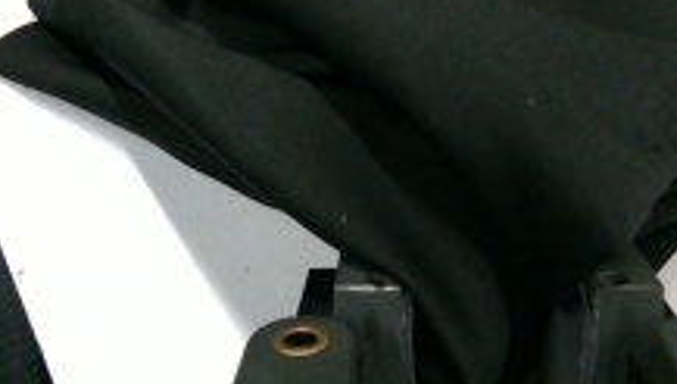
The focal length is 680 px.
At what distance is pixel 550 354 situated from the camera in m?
0.083

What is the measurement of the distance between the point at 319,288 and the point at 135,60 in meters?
0.053

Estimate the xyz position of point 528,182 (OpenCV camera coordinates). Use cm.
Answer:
(2.4, -0.1, 8.3)

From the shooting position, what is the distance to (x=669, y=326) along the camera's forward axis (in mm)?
66

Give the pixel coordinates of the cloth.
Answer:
(563, 14)

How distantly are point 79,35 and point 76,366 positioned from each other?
6.1 centimetres

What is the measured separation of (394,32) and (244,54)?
0.028 m

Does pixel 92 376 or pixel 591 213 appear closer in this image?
pixel 591 213

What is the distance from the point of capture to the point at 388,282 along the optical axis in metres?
0.082

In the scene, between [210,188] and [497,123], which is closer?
[497,123]

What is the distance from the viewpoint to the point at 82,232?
141 mm

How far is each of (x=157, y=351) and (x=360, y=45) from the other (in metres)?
0.070

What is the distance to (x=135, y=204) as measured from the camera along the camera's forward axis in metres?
0.143

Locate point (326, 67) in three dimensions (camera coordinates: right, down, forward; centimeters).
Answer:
(-0.2, -1.9, 10.5)

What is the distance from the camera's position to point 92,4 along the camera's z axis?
12.4cm

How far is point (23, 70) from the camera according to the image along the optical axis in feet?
0.499

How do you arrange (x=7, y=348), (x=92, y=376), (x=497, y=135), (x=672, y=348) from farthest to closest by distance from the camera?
(x=7, y=348) > (x=92, y=376) > (x=497, y=135) > (x=672, y=348)

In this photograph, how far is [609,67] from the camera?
87 mm
